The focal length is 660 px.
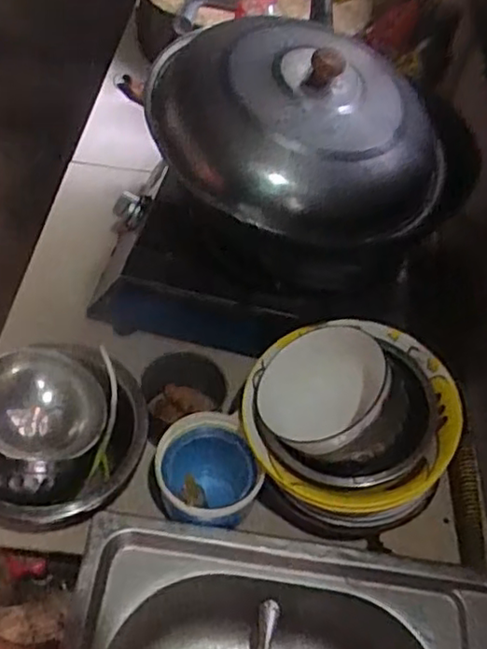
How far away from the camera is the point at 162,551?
0.615m

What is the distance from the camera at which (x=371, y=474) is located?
593 millimetres

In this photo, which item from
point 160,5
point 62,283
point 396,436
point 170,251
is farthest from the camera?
point 160,5

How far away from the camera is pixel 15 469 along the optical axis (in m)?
0.609

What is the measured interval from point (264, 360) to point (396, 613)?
0.263 metres

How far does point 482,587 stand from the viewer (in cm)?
62.4

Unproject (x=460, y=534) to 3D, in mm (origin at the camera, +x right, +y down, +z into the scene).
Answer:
(230, 223, 709)

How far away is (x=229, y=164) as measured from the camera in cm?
63.4

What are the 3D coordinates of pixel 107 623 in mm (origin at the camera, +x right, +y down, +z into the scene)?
(-118, 259, 570)

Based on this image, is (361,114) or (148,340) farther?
(148,340)

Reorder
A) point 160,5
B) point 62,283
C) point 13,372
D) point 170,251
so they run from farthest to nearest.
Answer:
1. point 160,5
2. point 62,283
3. point 170,251
4. point 13,372

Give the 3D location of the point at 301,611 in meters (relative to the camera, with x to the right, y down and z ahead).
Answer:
(0.061, 0.303, 0.703)

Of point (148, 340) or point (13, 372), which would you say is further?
point (148, 340)

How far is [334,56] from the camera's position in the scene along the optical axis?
628mm

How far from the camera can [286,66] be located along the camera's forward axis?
0.656 meters

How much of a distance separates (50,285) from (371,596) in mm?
596

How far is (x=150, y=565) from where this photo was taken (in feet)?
2.003

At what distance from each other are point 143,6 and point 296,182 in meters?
0.698

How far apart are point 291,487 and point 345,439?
0.241ft

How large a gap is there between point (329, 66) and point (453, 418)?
14.04 inches

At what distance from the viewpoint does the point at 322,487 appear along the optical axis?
599 mm

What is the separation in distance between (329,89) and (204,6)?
1.670 ft
